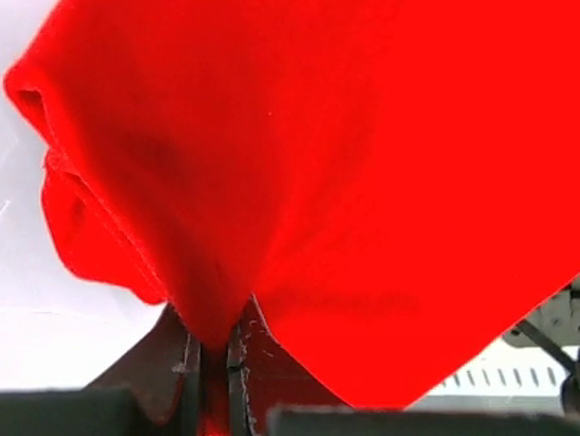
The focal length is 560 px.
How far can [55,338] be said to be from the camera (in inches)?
13.11

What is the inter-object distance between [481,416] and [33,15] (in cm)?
38.9

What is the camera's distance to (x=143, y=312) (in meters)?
0.399

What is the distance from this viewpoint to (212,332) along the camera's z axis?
0.104 meters

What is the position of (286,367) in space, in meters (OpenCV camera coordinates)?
(-0.001, 0.024, 0.089)

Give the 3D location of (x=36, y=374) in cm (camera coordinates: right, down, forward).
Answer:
(-15.0, 9.3, 31.8)

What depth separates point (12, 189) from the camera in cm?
32.1

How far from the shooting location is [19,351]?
1.019 ft

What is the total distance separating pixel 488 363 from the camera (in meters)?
0.428

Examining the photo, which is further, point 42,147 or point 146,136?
point 42,147

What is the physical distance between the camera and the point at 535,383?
0.421 metres

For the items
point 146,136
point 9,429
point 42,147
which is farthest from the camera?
point 42,147

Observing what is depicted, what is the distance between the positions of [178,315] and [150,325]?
30.5 centimetres

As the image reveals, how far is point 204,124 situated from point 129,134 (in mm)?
22

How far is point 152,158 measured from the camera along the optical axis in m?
0.126

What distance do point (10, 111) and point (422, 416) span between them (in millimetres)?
351
